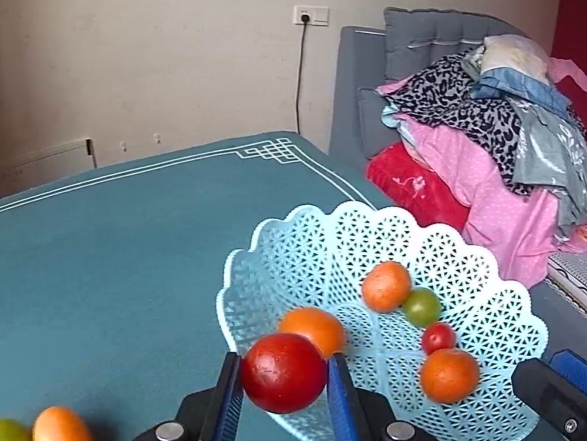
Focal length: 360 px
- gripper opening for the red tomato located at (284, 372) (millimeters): 28
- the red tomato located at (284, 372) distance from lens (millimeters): 114
